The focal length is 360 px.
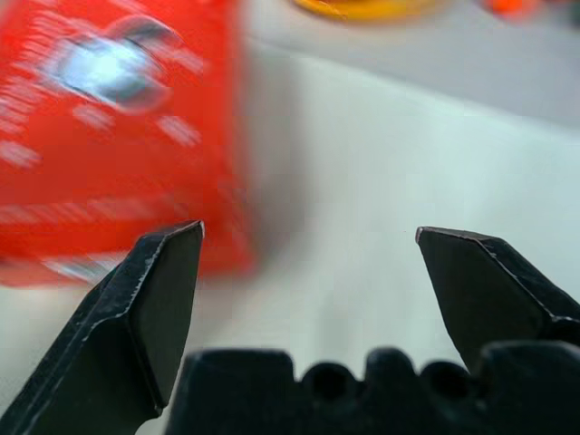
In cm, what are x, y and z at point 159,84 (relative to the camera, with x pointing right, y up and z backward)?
(-5.8, 6.1, -16.4)

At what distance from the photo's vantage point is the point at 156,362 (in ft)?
0.212

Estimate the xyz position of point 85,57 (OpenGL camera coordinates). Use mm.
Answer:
(-98, 77, -172)

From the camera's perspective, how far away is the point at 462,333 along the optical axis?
8.1 centimetres

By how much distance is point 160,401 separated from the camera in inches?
2.59

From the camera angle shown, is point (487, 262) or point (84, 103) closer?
point (487, 262)

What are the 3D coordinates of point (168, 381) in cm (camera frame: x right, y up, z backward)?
(-2.3, -3.2, -6.9)

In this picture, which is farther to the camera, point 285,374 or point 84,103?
point 84,103

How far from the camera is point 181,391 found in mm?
48

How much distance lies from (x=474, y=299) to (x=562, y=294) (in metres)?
0.017

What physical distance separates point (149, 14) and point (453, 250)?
0.616 feet

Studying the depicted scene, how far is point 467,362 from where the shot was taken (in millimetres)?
78

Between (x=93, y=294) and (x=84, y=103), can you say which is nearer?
(x=93, y=294)

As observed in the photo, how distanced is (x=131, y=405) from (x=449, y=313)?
72mm

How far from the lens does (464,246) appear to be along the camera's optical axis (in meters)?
0.080

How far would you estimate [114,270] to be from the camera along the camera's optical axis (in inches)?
2.76

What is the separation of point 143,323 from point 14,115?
5.86 inches

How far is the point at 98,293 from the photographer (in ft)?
0.204

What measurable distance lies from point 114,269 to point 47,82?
0.467ft

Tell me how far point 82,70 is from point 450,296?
7.20 inches

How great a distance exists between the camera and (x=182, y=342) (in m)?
0.080
